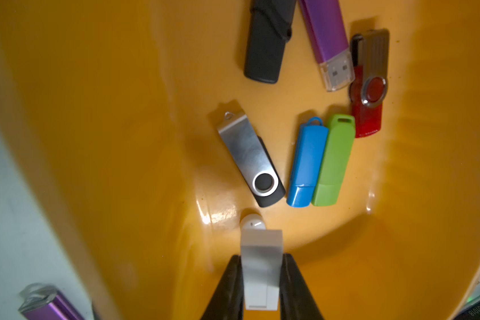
the silver swivel drive @ (251, 157) physical width - 1.9 cm
the green drive @ (333, 160) longest dimension - 5.9 cm
the red drive @ (367, 104) depth - 11.2 cm
real length of the silver swivel drive @ (251, 157) - 6.0 cm
nearer item, the white flash drive @ (261, 275) vs the blue drive @ (307, 163) - the white flash drive
